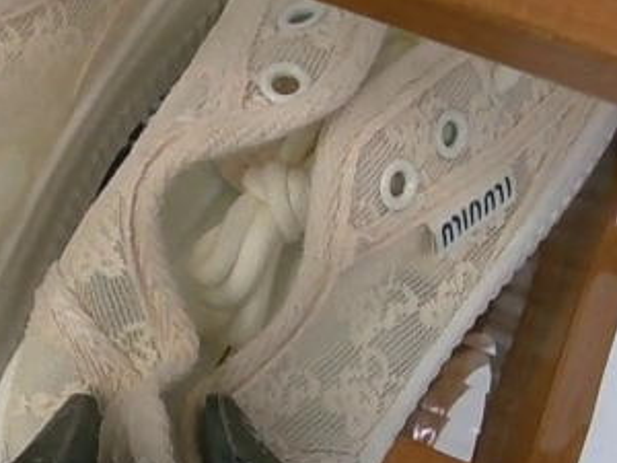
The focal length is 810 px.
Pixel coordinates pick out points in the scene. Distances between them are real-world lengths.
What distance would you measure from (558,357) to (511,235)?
0.216 ft

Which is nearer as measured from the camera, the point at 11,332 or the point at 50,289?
the point at 50,289

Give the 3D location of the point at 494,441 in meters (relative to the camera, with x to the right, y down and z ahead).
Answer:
(0.046, 0.052, 0.206)

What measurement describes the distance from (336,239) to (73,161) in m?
0.061

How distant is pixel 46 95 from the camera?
149mm

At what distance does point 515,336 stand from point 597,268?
35mm

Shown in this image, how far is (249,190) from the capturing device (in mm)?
136

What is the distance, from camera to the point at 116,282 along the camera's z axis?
0.415 feet

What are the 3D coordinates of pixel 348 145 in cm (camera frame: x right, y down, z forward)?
(0.6, -1.3, 13.0)

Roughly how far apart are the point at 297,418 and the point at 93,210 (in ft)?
0.162

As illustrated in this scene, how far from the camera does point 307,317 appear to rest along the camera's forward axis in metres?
0.132

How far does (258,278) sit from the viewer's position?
0.135m

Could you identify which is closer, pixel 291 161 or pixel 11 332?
pixel 291 161

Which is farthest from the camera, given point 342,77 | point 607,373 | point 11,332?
point 607,373

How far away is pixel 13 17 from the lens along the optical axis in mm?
140

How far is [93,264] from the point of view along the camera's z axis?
0.424ft

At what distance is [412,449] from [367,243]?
8.7cm

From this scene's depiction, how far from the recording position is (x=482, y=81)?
0.137m

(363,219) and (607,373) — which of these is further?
(607,373)

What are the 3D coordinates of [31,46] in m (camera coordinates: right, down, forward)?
(-0.050, -0.034, 0.143)

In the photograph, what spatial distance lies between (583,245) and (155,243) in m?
0.119

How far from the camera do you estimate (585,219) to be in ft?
0.682

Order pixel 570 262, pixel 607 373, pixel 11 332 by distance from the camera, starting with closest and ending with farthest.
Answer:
pixel 11 332
pixel 570 262
pixel 607 373
